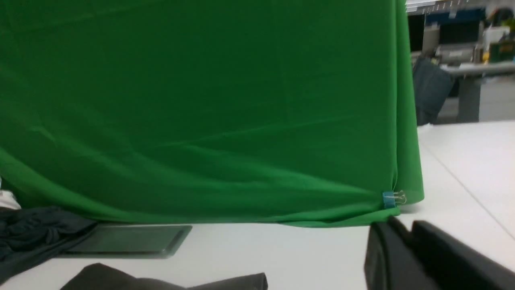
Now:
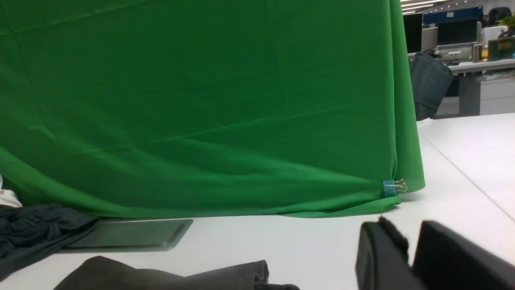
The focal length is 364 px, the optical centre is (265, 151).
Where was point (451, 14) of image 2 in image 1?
[453, 15]
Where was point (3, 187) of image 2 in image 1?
[2, 188]
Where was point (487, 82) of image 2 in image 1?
[487, 85]
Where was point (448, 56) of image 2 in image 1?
[449, 58]
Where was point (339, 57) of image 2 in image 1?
[343, 68]
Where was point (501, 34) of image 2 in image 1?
[502, 37]
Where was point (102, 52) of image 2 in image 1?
[104, 56]
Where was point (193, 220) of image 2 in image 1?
[192, 226]
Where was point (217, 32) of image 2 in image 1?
[221, 40]
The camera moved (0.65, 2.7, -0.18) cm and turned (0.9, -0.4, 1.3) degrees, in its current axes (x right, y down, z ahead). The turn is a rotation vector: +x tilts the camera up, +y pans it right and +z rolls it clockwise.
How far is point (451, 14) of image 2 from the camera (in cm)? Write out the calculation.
Match in image 1: (453, 15)
Lens distortion: small
Corrected for the turn = (453, 15) rotated by (-0.9, 0.4, -1.3) degrees = (452, 17)
Disparity in y = 17 - 14 = 3 px, too small to triangulate
Depth by eye: about 275.9 cm
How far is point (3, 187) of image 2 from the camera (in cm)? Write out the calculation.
Match in image 1: (2, 188)
Lens distortion: small
Corrected for the turn = (2, 188) rotated by (-0.9, 0.4, -1.3) degrees = (6, 200)
Disparity in y = 200 - 187 = 13 px
Pixels from centre = 200 - 151 = 49 px
Depth = (focal length * move down - pixels from centre * move ahead) / disparity = (364 * 2.7 - 49 * (-0.18)) / 13 = (982.8 - (-8.82)) / 13 = 991.62 / 13 = 76.3 cm
